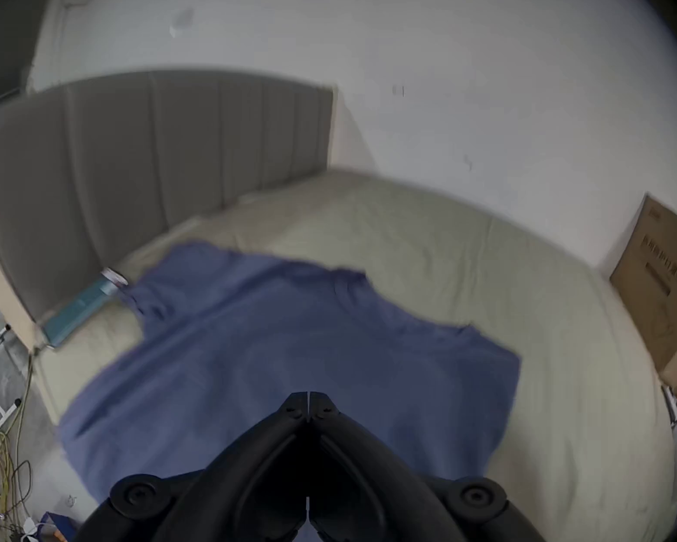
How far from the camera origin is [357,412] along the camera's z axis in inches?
7.87

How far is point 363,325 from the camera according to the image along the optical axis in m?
0.293

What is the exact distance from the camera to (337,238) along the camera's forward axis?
467mm

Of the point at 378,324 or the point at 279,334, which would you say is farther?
the point at 378,324

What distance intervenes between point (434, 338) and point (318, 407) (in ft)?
0.801

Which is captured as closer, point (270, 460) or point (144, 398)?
point (270, 460)

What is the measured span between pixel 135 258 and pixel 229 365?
0.986 feet

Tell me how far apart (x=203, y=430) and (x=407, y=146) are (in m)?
1.078

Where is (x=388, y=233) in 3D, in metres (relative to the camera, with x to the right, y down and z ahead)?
(0.107, -0.080, 0.517)

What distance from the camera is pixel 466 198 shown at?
3.036 ft

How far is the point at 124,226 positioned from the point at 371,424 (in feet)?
1.540

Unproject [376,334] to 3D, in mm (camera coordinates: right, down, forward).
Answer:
(45, 75, 283)

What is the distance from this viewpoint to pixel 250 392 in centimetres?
19.8

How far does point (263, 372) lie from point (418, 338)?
185 millimetres

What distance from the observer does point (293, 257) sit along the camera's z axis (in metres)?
0.392

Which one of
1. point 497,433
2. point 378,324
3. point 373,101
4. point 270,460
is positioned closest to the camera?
point 270,460

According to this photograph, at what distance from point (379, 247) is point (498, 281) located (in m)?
0.253

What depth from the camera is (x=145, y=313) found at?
0.234 metres

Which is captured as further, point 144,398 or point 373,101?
point 373,101

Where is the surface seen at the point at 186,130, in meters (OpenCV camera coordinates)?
(-0.280, -0.279, 0.364)

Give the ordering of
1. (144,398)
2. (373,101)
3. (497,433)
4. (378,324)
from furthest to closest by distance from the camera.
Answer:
(373,101), (378,324), (497,433), (144,398)

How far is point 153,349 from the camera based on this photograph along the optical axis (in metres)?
0.204

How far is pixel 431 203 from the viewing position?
776 mm
